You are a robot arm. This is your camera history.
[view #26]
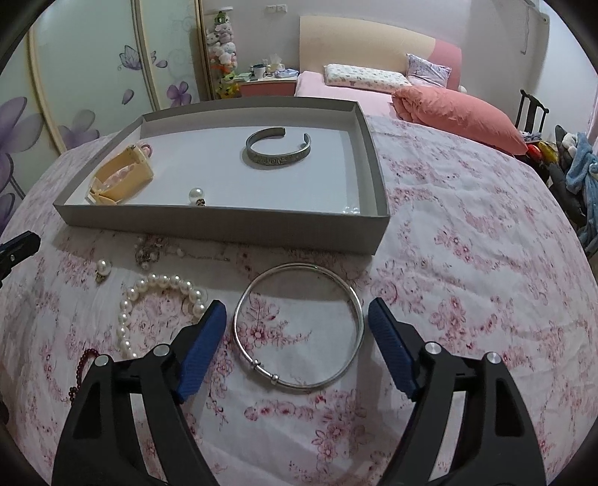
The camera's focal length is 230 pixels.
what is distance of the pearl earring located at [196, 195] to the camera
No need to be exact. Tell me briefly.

162 millimetres or so.

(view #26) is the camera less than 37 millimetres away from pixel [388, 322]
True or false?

false

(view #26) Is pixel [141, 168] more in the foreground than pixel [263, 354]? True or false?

false

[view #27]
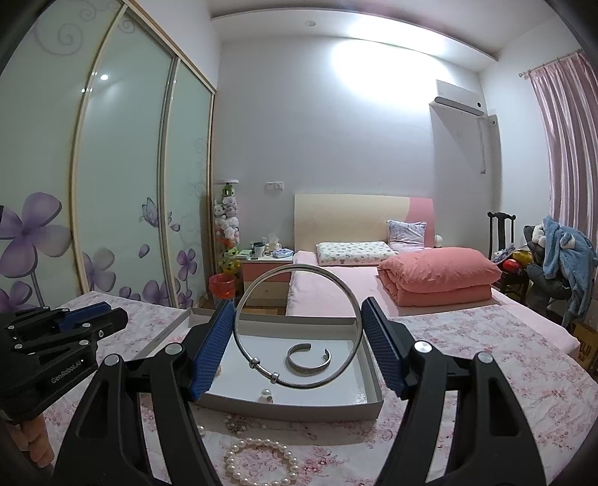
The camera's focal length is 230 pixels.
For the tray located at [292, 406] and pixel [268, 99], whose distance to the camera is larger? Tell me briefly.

pixel [268, 99]

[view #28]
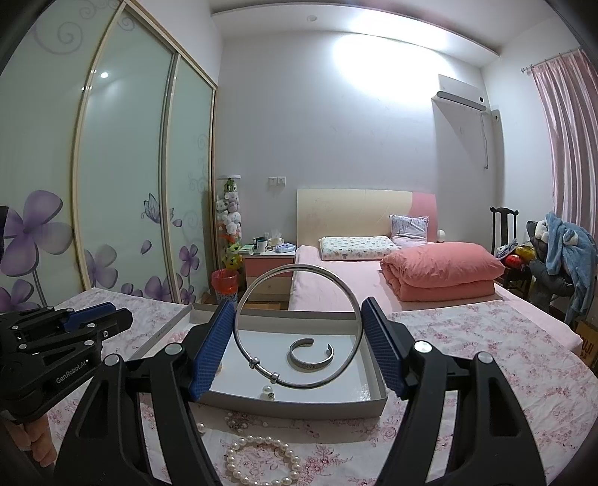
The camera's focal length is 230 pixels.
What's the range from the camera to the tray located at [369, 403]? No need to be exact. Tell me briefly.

I'd say 186 millimetres.

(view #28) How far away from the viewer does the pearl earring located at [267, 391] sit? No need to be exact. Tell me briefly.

That's 234 millimetres.

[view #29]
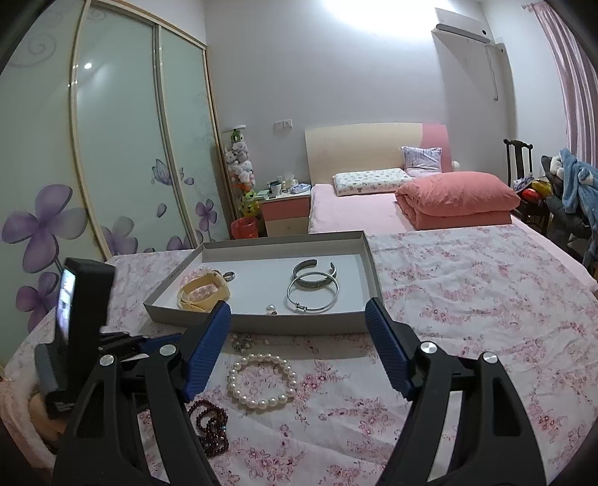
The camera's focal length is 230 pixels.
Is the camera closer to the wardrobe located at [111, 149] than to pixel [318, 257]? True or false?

false

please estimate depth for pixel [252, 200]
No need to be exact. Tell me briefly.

Its depth is about 2116 millimetres.

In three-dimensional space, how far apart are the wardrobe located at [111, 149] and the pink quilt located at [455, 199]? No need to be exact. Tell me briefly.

Best guess: 1809 millimetres.

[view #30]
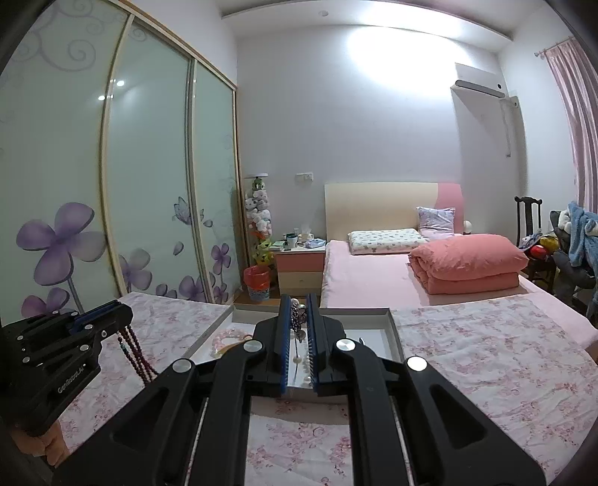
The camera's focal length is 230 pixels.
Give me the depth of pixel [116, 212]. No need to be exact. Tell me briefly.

About 868 millimetres from the camera.

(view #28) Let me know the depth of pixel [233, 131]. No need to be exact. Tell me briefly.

Close to 2124 millimetres.

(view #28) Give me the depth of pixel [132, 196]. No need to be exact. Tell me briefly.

About 1093 millimetres.

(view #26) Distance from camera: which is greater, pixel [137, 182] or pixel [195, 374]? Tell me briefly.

The more distant is pixel [137, 182].

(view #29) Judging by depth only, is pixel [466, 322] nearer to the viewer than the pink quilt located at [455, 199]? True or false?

true

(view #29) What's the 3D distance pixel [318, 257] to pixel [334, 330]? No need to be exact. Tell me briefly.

Approximately 176 millimetres.

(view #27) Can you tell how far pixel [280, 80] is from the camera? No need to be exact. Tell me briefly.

About 2029 millimetres from the camera.

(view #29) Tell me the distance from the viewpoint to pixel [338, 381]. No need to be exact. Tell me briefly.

183 millimetres from the camera.

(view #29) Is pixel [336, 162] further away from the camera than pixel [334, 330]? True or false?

true

